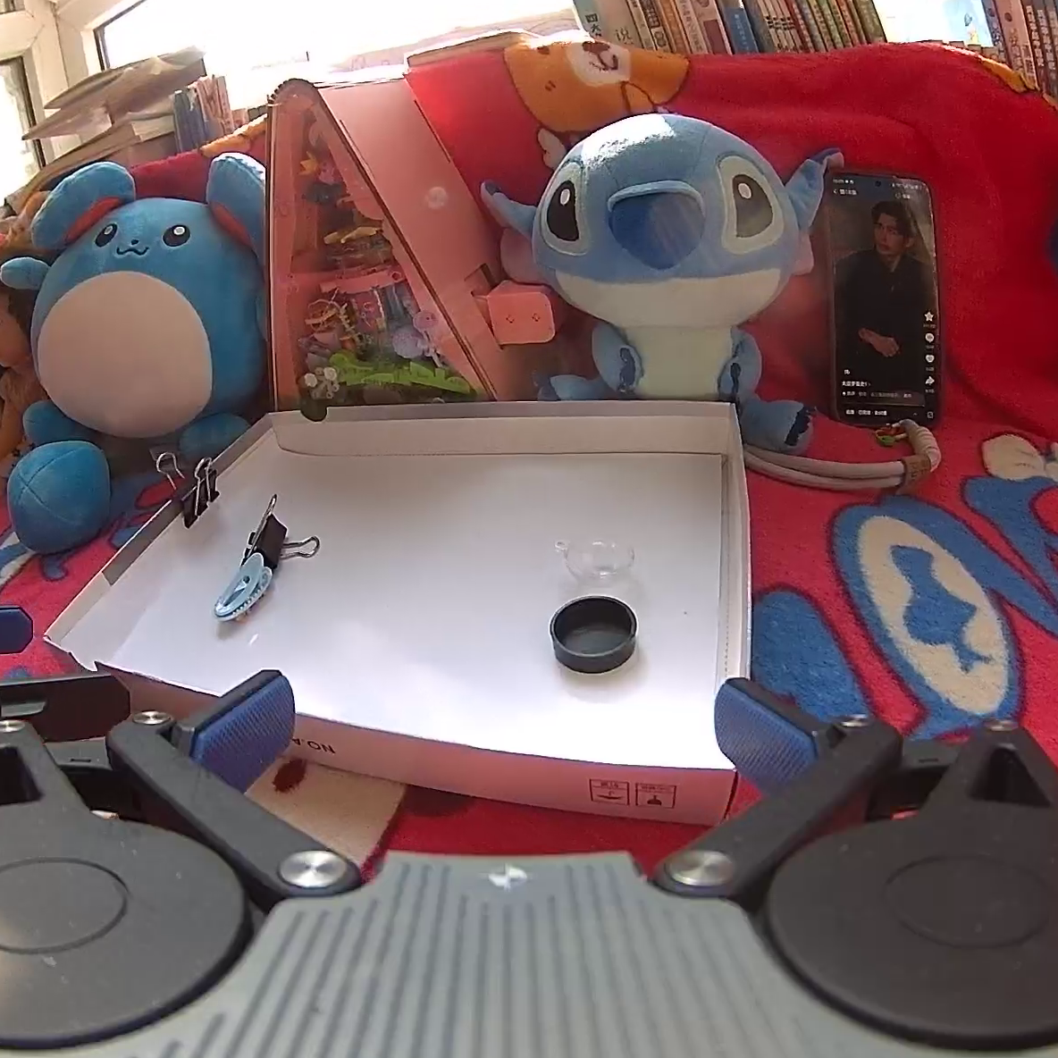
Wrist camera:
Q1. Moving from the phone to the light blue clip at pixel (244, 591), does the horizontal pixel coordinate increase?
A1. no

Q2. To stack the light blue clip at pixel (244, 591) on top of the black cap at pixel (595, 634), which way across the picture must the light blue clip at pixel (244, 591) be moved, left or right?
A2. right

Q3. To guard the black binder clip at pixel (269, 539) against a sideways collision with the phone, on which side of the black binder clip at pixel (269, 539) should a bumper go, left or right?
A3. right

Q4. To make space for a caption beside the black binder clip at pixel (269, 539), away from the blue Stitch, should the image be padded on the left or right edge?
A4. left

